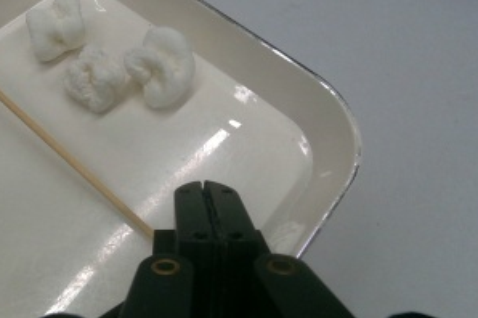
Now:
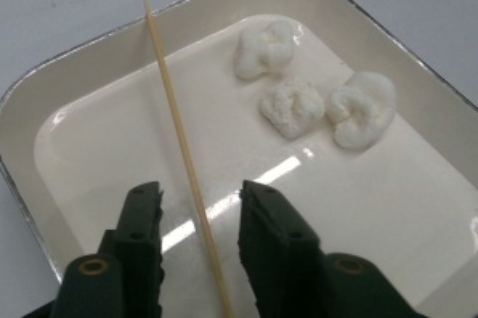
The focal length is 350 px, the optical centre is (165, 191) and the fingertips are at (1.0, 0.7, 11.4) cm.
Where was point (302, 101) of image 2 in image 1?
[95, 72]
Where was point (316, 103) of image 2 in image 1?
[110, 70]
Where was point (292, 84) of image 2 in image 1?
[83, 56]
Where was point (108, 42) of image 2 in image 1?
out of view
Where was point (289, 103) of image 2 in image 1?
[85, 77]
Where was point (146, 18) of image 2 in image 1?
out of view
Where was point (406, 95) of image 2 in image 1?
[208, 41]
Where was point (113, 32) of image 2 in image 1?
out of view
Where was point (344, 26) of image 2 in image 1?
out of view
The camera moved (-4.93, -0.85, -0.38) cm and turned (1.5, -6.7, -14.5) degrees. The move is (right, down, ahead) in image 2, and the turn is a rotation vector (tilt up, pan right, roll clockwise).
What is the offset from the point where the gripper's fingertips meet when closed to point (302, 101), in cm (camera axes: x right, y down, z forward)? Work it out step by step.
In image 1: (95, 72)
Lens distortion: small
With the camera's turn undone = (95, 72) rotated by (-1.5, 6.7, 14.5) degrees = (167, 75)
Shift in x = 167 − 302 = -135 px
Pixels from centre = 167 − 165 = 2 px
Depth = (focal length × move right − pixels from centre × move ahead) / shift = (350 × (-4.93) − 2 × (-0.38)) / (-135) = (-1725.5 − (-0.76)) / (-135) = -1724.74 / (-135) = 12.8 cm
Right of the camera = (x − centre x) × depth / focal length = (302 − 165) × 12.8 / 350 = 5.0 cm
Down from the camera = (y − centre y) × depth / focal length = (101 − 191) × 12.8 / 350 = -3.3 cm
Offset = (right, down, depth) − fingertips = (5.0, -3.3, 12.8) − (1.0, 0.7, 11.4) = (4.0, -4.0, 1.4) cm
Between the fingers? no
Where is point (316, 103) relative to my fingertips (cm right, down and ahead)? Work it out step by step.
In image 1: (110, 70)
Lens distortion: small
With the camera's turn undone = (110, 70) rotated by (-1.5, 6.7, 14.5) degrees = (182, 76)
Shift in x = 182 − 316 = -134 px
Pixels from centre = 182 − 165 = 17 px
Depth = (focal length × move right − pixels from centre × move ahead) / shift = (350 × (-4.93) − 17 × (-0.38)) / (-134) = (-1725.5 − (-6.46)) / (-134) = -1719.04 / (-134) = 12.8 cm
Right of the camera = (x − centre x) × depth / focal length = (316 − 165) × 12.8 / 350 = 5.5 cm
Down from the camera = (y − centre y) × depth / focal length = (103 − 191) × 12.8 / 350 = -3.2 cm
Offset = (right, down, depth) − fingertips = (5.5, -3.2, 12.8) − (1.0, 0.7, 11.4) = (4.5, -3.9, 1.4) cm
Between the fingers? no
